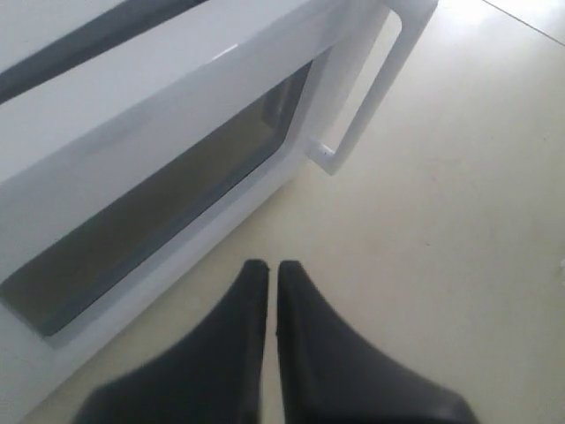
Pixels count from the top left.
The real-world distance between the spot at pixel 311,199 and the spot at pixel 406,118 is approximately 17.4 centimeters.
The real-world distance between the spot at pixel 351,158 and the spot at pixel 559,325 is approximately 25.8 centimeters.
The real-world distance between the spot at pixel 411,232 and the spot at pixel 414,26 is approximately 24.1 centimeters.
